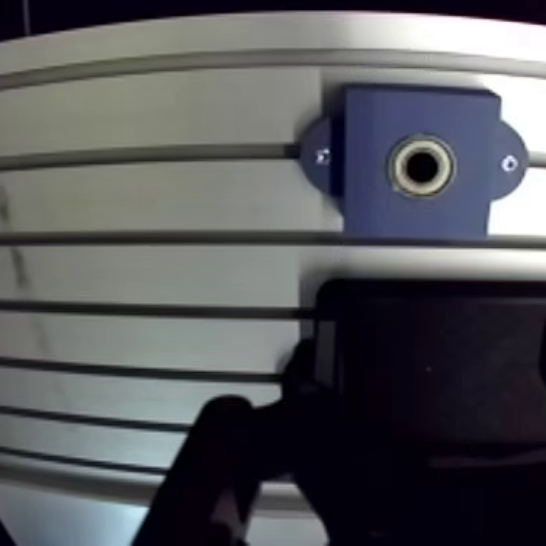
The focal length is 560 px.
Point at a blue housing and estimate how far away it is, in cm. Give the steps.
Location: (373, 204)
Endpoints: (298, 158), (528, 164)
Apparent span = √((528 − 298)² + (164 − 158)²) = 230 px
Physical span ≈ 12.0 cm
Distance from the camera = focal length × physical span ÷ apparent span = 560 × 12.0 ÷ 230 = 29.2 cm
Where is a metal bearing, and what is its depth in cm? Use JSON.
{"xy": [420, 166], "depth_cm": 26.6}
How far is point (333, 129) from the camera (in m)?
0.271
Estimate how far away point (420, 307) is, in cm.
32.4
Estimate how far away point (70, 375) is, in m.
0.361
